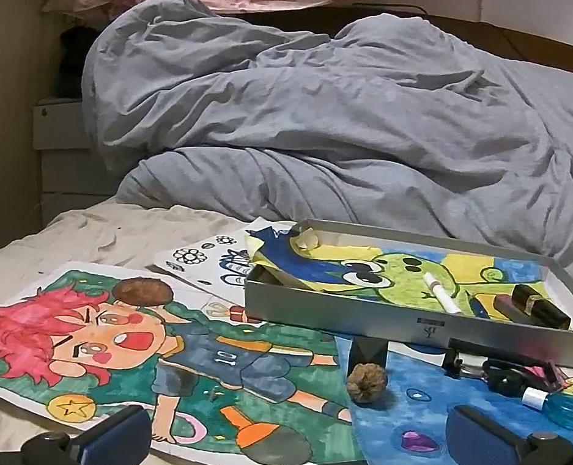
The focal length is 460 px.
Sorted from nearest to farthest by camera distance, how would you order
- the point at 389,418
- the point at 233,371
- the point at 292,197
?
the point at 389,418, the point at 233,371, the point at 292,197

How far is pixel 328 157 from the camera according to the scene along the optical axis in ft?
2.327

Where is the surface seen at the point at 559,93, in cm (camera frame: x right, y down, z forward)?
(56.6, -31.4, 81.2)

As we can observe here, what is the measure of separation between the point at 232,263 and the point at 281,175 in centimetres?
20.9

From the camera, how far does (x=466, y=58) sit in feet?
2.685

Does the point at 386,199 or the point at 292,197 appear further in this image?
the point at 292,197

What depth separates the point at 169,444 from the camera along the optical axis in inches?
9.17

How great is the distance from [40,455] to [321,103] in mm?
695

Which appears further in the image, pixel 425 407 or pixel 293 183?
pixel 293 183

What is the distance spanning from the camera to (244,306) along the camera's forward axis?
434 mm

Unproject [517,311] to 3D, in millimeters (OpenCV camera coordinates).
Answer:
(234, 74, 419)

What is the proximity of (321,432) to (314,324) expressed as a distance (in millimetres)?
140

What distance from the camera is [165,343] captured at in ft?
1.141

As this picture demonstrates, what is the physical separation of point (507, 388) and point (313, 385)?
14.9 centimetres

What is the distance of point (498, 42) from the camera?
124.3cm

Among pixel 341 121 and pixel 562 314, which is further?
pixel 341 121

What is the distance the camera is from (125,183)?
0.816 meters

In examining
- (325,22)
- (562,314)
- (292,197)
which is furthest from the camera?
(325,22)

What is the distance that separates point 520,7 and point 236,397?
1516 mm

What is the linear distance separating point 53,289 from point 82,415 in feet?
0.705

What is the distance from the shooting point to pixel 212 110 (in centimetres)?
78.8

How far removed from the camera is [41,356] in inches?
11.86

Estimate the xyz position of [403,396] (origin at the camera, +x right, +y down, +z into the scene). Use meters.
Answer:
(0.084, 0.115, 0.303)
